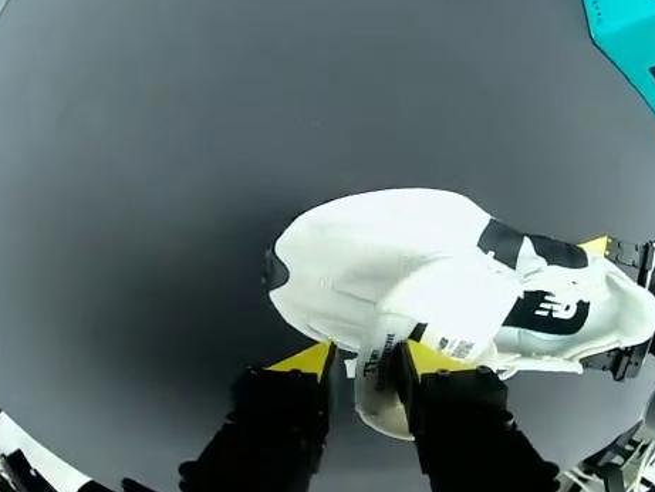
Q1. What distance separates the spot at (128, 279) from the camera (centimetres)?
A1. 19 centimetres

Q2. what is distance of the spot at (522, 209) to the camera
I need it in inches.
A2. 9 inches

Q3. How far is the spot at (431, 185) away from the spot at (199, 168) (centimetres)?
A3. 16 centimetres

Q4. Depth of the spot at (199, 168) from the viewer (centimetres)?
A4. 19 centimetres

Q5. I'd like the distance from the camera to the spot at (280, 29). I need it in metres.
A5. 0.18 metres

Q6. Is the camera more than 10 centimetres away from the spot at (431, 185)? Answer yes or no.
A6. yes

